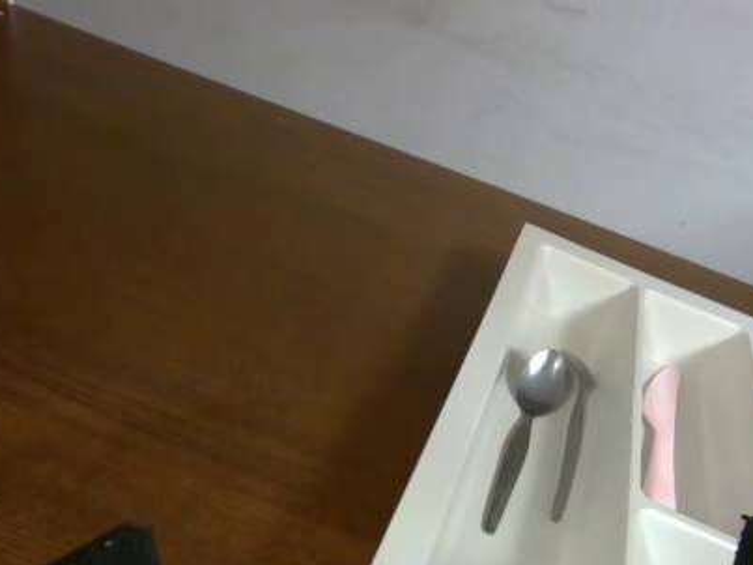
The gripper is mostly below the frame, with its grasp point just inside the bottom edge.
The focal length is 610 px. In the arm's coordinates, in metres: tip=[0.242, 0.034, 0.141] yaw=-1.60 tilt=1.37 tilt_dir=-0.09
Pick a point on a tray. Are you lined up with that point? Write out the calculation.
Tray: pixel (413, 543)
Where the gripper would land if it went straight down: below the picture
Offset right in the picture ≈ 0.011 m
Offset up in the picture ≈ 0.048 m
Picture right, in the arm's axes = (cos(yaw), sin(yaw)) = (cos(-1.60), sin(-1.60)) = (-0.029, -1.000)
Picture up, in the arm's axes = (-sin(yaw), cos(yaw)) = (1.000, -0.029)
Move = offset right × picture right + offset up × picture up = 0.011 × (-0.029, -1.000) + 0.048 × (1.000, -0.029) = (0.048, -0.012) m
Goal = tip + move = (0.242, 0.034) + (0.048, -0.012) = (0.290, 0.022) m
Length of the move = √(0.048² + (-0.012)²) = 0.049 m
Lined up (within 0.02 m)? 0.049 ≥ 0.02, so no
